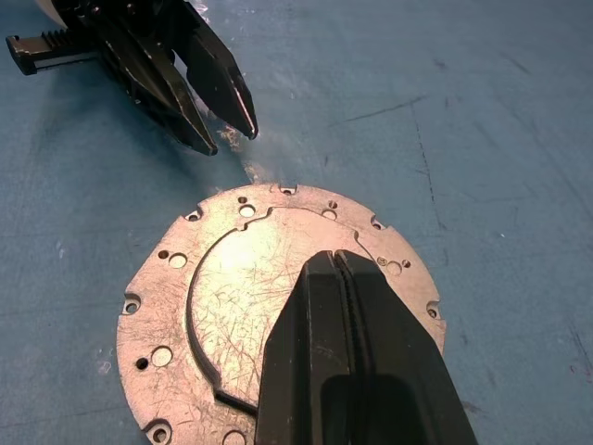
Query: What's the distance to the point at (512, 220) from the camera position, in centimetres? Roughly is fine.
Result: Roughly 19 centimetres from the viewpoint.
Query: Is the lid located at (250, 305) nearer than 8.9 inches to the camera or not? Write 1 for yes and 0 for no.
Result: 1
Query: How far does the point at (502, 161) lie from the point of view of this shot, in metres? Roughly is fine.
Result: About 0.21 metres from the camera.
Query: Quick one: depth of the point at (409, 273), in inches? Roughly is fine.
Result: It's 5 inches away.
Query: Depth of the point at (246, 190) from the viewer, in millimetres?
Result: It's about 129 millimetres away.
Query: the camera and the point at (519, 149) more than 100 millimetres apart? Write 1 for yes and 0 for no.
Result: 1
